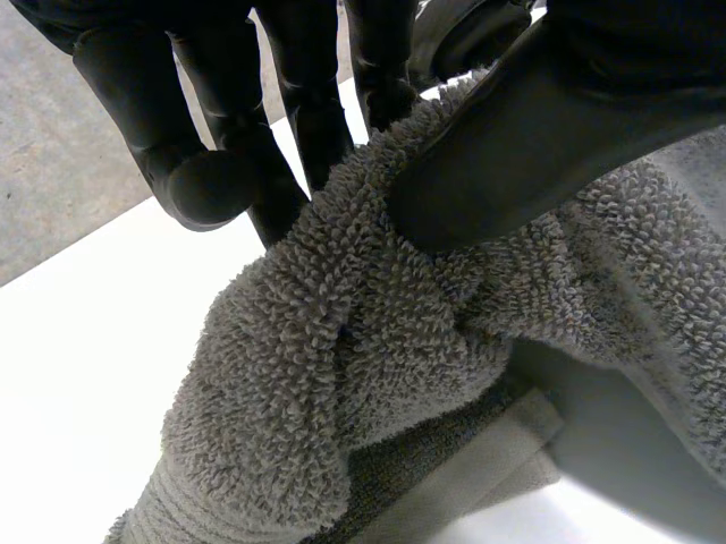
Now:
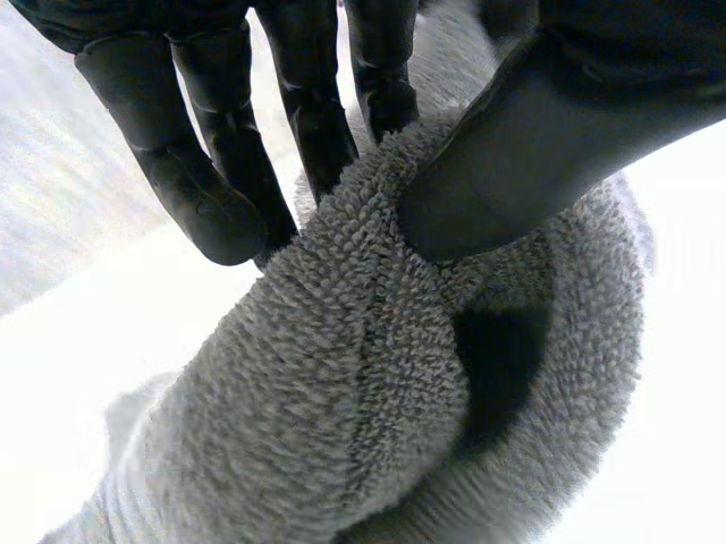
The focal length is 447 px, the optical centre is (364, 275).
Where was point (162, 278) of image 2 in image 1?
[159, 242]
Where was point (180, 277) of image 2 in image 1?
[176, 240]
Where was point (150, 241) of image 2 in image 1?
[145, 207]
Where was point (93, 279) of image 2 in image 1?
[95, 243]
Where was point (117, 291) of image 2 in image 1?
[119, 255]
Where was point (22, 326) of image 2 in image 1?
[35, 288]
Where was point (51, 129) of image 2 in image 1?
[45, 103]
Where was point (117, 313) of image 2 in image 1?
[121, 274]
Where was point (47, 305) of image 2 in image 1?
[55, 268]
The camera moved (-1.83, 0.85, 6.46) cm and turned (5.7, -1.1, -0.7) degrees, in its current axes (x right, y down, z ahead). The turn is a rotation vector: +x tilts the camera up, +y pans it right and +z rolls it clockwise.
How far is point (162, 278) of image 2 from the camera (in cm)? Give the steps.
Match in image 1: (159, 242)
Lens distortion: small
Without the rotation = (159, 242) rotated by (-5.7, 1.1, 0.7) degrees = (170, 284)
Parallax in x = 170 - 162 = 8 px, too small to triangulate
Depth ~ 56.6 cm
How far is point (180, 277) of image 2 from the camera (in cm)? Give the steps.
Match in image 1: (176, 240)
Lens distortion: small
Without the rotation = (176, 240) rotated by (-5.7, 1.1, 0.7) degrees = (187, 282)
Parallax in x = 187 - 180 = 7 px, too small to triangulate
Depth ~ 55.7 cm
